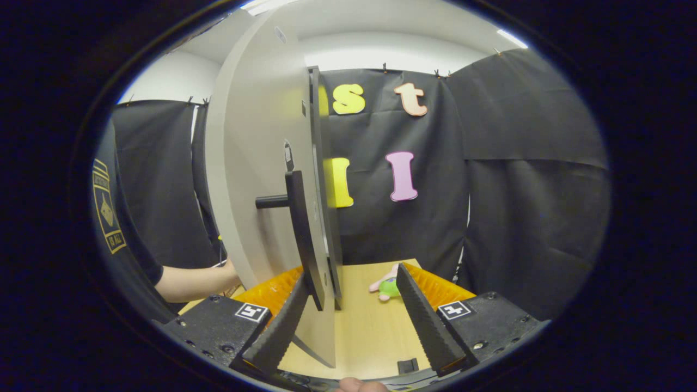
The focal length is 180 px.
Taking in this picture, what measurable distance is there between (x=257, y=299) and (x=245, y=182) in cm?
8.6

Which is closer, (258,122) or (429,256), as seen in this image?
(258,122)

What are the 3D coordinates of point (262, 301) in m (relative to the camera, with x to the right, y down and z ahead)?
(-0.052, 0.068, 0.078)

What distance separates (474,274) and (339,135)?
43.16 inches

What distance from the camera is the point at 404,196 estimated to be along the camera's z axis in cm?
77.5

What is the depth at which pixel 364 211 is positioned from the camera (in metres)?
0.798

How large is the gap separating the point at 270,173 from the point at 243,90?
0.279 ft

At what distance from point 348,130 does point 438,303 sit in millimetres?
792

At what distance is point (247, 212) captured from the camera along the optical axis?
4.03 inches

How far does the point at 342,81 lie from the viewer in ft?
2.189

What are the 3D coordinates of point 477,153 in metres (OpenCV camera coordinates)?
(0.629, -0.265, 0.675)

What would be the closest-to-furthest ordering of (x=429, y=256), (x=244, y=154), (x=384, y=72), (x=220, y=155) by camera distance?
(x=220, y=155), (x=244, y=154), (x=384, y=72), (x=429, y=256)

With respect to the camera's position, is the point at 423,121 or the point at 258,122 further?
the point at 423,121

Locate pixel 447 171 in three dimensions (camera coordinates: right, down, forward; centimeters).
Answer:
(47.8, -15.9, 75.8)

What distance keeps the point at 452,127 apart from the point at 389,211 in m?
0.600

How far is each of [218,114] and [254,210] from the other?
8.0cm

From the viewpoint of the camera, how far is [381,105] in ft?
2.291

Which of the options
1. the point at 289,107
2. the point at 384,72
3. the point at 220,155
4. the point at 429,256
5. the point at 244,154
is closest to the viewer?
the point at 220,155

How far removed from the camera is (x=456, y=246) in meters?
0.826

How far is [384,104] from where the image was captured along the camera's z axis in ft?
2.282

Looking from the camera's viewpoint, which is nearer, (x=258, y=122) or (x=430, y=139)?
(x=258, y=122)

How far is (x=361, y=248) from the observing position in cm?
83.1

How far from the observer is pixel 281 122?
162 millimetres
